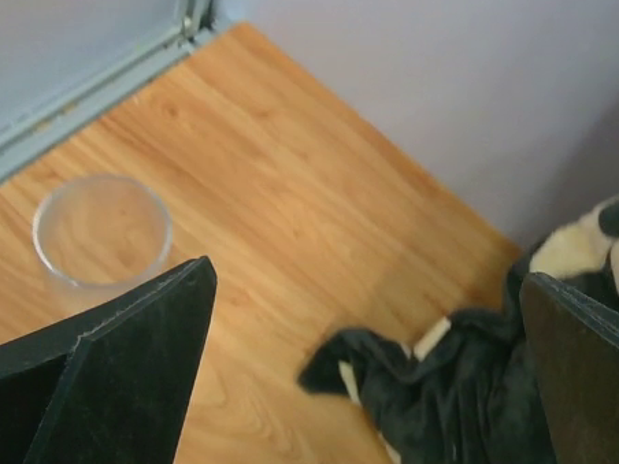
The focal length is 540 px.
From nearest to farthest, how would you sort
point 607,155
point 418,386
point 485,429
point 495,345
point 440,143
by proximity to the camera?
point 485,429
point 495,345
point 418,386
point 607,155
point 440,143

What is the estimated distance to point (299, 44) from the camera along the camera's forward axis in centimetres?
57.9

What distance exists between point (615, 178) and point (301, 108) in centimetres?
32.1

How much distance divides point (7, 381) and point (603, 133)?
19.21 inches

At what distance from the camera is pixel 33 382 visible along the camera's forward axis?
3.04 inches

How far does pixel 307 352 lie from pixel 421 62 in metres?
0.291

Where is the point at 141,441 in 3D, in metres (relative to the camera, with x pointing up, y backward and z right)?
(-0.042, -0.112, -0.033)

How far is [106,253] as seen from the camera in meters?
0.444

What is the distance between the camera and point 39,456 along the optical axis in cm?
7.9

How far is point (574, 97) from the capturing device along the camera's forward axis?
1.440 feet

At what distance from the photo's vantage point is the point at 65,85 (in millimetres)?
512

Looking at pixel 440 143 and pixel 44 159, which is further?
pixel 440 143

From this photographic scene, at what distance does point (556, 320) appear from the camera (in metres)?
0.119

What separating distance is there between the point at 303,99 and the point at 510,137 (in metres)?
0.222

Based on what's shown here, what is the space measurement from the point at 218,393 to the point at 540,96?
0.371m

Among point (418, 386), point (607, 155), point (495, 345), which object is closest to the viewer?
point (495, 345)

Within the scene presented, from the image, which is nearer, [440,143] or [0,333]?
[0,333]

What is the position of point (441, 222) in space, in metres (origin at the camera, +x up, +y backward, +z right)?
(0.010, -0.570, 0.144)

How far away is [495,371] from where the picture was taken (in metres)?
0.362

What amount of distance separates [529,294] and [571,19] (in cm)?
35.0

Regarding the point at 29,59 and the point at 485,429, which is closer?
the point at 485,429

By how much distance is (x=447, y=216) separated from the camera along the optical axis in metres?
0.577

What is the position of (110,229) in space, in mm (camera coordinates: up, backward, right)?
(3, -453, -161)
